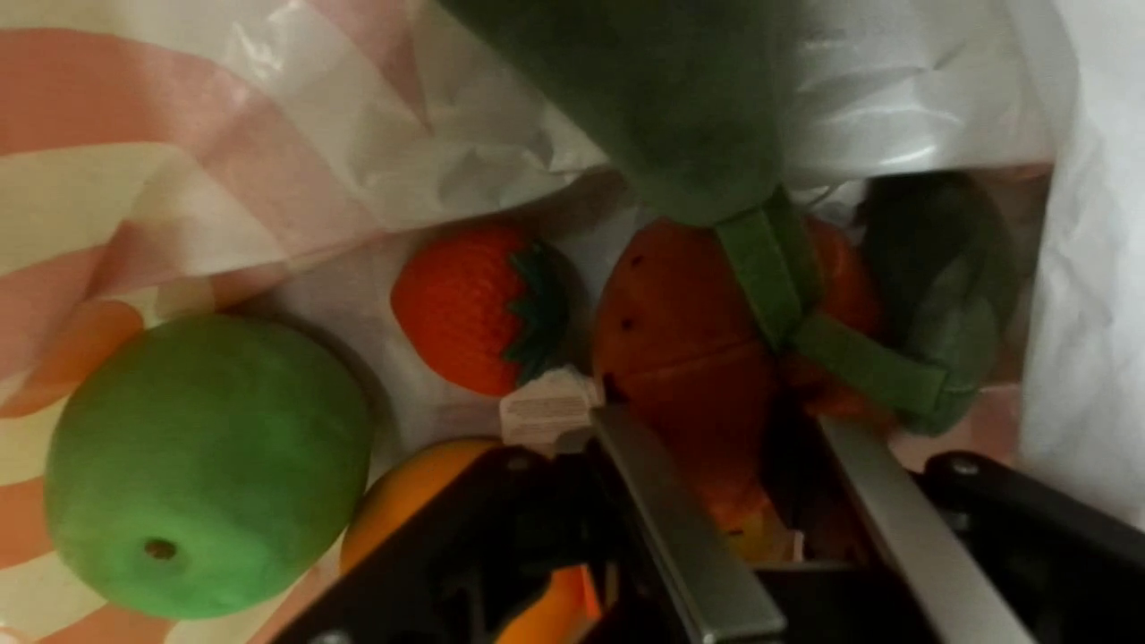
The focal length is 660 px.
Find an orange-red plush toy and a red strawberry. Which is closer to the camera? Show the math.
Orange-red plush toy: at (680, 331), depth ≈ 13.8 cm
Red strawberry: at (456, 309), depth ≈ 17.2 cm
Compare the depths: 13.8 < 17.2
Closer: orange-red plush toy
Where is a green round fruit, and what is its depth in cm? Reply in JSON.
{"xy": [211, 465], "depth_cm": 16.6}
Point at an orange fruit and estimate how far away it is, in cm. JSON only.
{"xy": [403, 491], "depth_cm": 20.3}
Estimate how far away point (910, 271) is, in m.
0.138
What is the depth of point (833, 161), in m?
0.134
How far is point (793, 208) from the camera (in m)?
0.129
